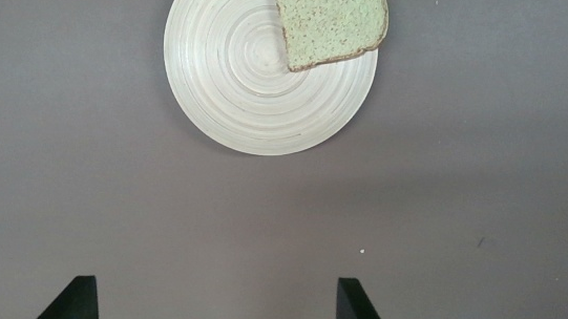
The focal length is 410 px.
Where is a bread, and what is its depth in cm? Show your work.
Position in the image: (334, 17)
Opposite edges: (283, 31), (387, 6)
Span in the image = sqrt((387 - 283)^2 + (31 - 6)^2) = 107 px
Physical span: about 14.1 cm
Distance = focal length * physical span / span in the image = 410 * 14.1 / 107 = 54.0 cm
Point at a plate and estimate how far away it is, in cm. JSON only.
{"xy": [233, 85], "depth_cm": 60.7}
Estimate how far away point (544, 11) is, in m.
0.587
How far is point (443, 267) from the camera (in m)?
0.652
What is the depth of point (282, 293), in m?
0.667
